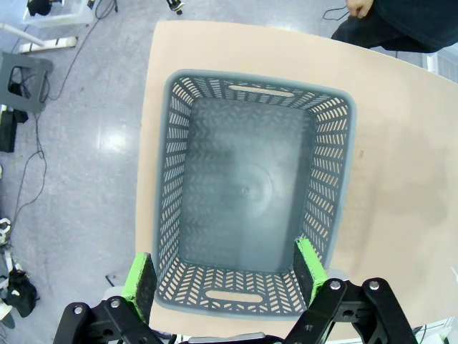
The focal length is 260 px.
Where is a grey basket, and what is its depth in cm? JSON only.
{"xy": [255, 158], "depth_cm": 40.4}
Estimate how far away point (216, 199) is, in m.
0.415
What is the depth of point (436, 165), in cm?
39.9
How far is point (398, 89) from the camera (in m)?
0.382
